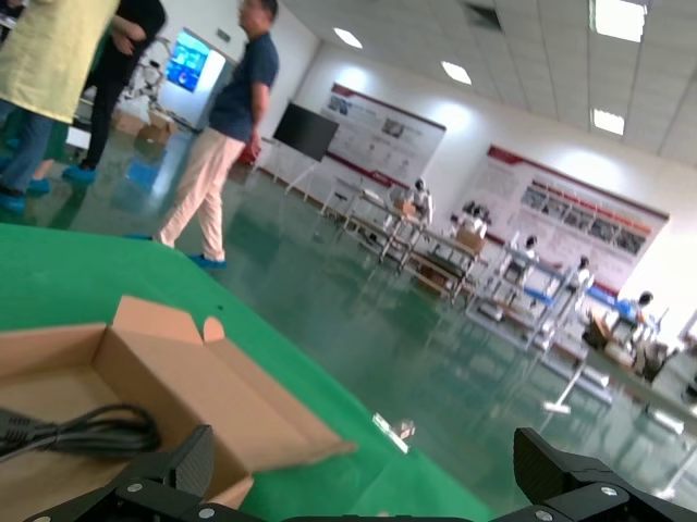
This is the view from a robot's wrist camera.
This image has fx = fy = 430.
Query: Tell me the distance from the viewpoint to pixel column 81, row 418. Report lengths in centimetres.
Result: 35.4 cm.
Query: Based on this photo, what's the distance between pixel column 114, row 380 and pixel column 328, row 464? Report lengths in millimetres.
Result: 261 mm.
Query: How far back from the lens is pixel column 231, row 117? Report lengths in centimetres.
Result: 234.4 cm.
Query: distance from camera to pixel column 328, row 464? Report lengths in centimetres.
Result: 51.0 cm.
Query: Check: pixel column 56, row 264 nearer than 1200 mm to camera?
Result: Yes.
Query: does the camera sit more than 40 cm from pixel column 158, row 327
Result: Yes.
